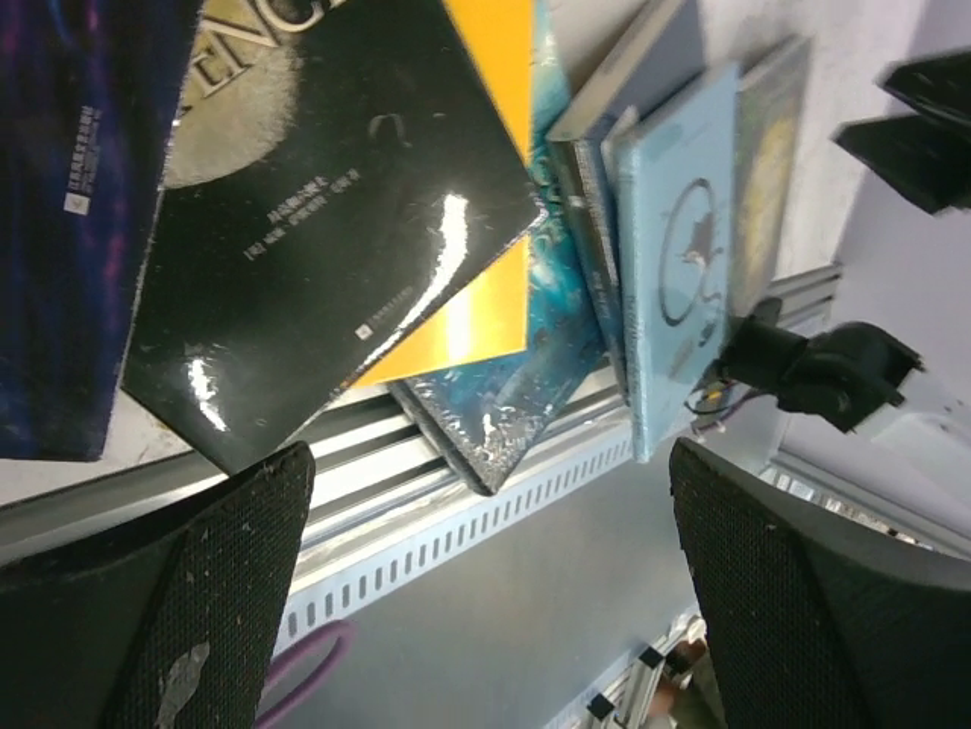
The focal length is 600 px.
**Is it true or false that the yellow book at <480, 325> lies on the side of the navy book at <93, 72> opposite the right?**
False.

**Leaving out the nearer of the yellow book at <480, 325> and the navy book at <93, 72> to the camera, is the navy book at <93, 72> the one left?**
No.

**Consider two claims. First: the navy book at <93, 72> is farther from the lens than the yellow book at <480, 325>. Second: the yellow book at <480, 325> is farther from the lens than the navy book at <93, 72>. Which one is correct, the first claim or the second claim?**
The second claim.

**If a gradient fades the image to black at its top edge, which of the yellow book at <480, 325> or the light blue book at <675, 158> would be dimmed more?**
The light blue book.

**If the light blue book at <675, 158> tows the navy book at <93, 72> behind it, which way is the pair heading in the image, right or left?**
Right.

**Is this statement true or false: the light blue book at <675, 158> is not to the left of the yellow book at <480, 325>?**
True.

